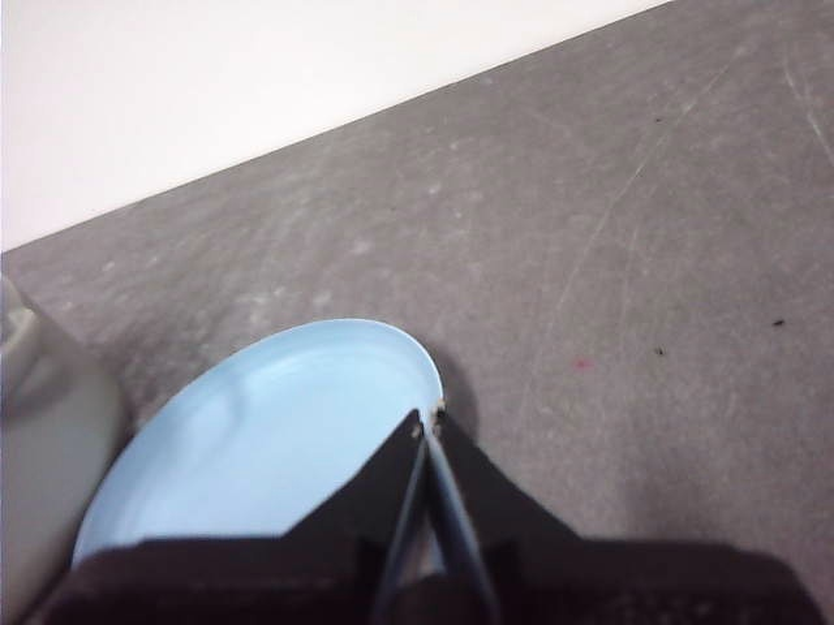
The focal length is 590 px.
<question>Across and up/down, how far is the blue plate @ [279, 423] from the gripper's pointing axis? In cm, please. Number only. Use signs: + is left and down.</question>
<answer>(8.6, 11.4)</answer>
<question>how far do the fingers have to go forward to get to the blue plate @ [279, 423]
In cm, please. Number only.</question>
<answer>18.3</answer>
